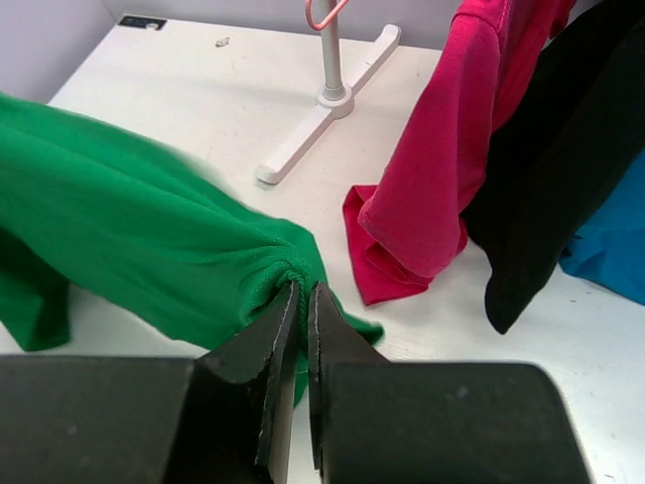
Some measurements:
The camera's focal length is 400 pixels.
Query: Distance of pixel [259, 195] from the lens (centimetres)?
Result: About 57.4 centimetres
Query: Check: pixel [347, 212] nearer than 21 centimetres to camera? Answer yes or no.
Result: No
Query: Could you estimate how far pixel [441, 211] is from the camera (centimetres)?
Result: About 29.4 centimetres
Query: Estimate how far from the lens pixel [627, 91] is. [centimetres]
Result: About 18.8 centimetres
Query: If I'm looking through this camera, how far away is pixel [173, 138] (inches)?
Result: About 25.6 inches
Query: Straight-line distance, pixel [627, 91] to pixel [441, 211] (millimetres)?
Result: About 130 millimetres
